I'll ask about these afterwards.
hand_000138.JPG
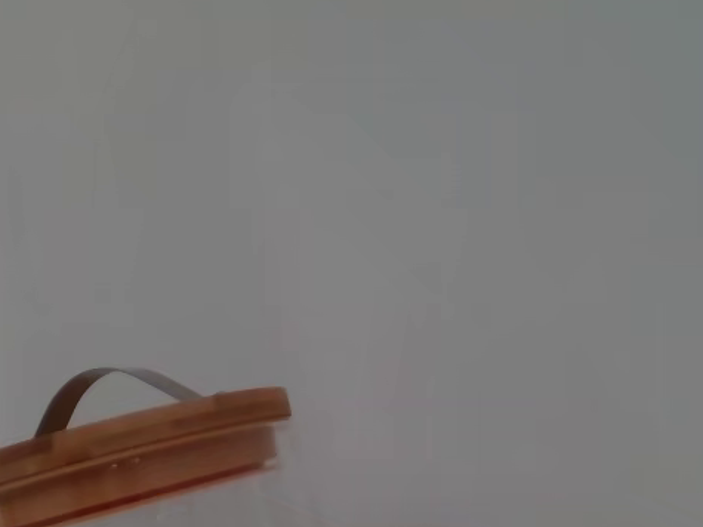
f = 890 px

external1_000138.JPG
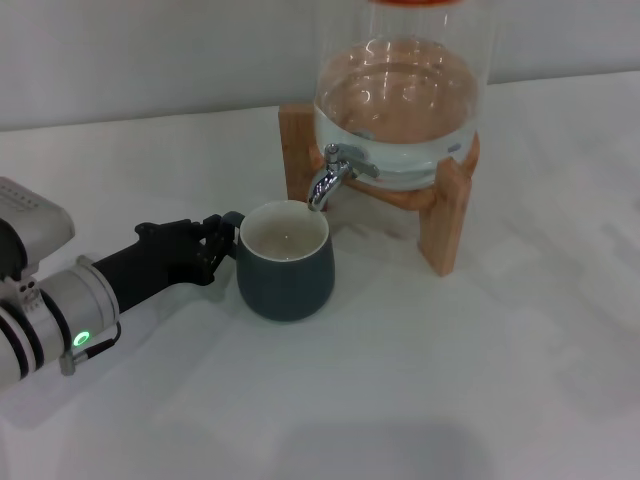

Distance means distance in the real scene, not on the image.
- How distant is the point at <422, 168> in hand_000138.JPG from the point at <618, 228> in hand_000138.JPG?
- 111 millimetres
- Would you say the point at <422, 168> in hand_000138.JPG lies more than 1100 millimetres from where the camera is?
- no
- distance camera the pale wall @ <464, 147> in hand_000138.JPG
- 502 millimetres
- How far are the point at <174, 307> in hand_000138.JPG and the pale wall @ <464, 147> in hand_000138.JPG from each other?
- 194 millimetres
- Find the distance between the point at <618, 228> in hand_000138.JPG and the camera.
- 474 millimetres
